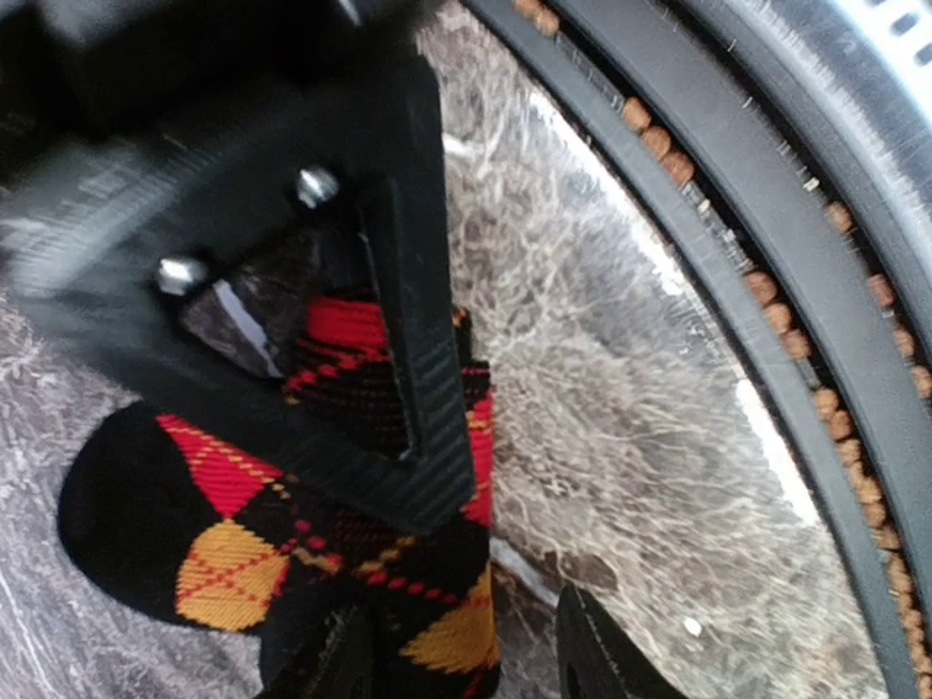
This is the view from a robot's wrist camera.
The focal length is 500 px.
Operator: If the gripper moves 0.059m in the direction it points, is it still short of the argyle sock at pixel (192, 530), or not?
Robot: No.
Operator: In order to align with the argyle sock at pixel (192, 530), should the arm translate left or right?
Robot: Left.
